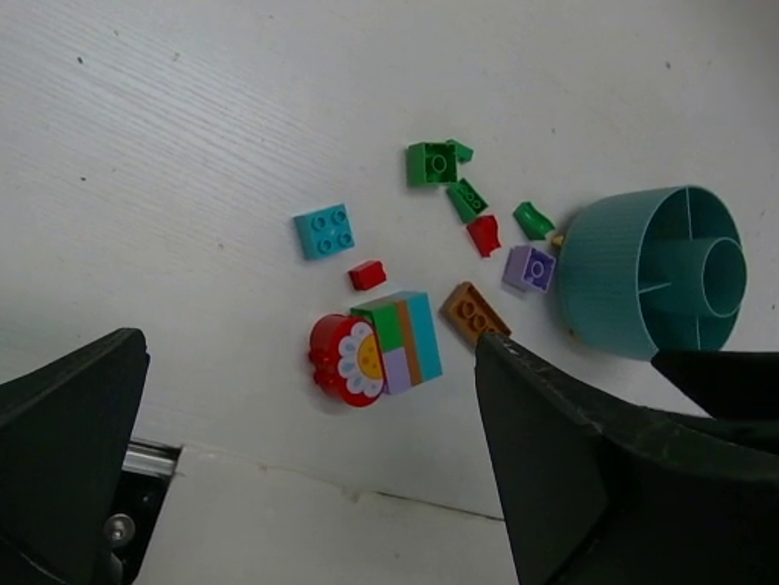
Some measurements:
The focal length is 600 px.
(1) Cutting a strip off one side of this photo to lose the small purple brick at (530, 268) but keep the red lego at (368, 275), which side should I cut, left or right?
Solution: right
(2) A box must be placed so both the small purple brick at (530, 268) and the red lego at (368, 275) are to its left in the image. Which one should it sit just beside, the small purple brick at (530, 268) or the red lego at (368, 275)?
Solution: the small purple brick
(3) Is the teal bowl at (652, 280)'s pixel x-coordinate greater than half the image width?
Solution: yes
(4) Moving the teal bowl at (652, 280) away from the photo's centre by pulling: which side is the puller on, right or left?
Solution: right
